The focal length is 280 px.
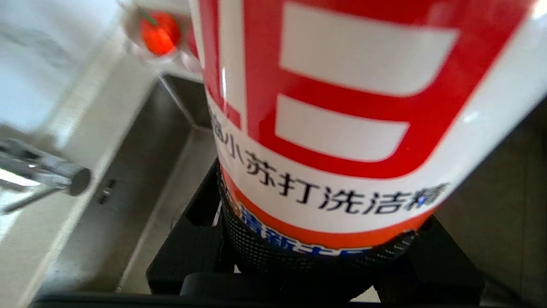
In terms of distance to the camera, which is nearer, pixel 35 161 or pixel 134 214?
pixel 35 161

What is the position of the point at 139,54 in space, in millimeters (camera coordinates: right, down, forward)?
(-286, -219, 589)

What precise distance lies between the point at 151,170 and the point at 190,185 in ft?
0.38

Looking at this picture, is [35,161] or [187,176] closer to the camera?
[35,161]

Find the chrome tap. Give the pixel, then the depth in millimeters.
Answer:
[43, 171], 412 millimeters

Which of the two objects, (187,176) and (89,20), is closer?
(89,20)

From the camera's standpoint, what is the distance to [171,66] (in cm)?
57.1

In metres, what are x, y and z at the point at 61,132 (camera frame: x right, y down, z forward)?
(-0.381, -0.046, 0.497)

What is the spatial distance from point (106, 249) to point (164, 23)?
0.47m

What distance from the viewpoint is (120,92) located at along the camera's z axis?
1.851 feet

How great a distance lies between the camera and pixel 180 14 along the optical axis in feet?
1.82

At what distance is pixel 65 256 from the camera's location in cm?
45.8

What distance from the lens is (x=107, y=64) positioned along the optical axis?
55.5 centimetres

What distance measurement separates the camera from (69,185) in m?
0.43

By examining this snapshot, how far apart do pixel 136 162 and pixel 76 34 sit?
0.813 ft

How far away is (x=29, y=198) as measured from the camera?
429 millimetres

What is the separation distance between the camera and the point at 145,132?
1.873ft

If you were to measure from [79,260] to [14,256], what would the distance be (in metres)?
0.09
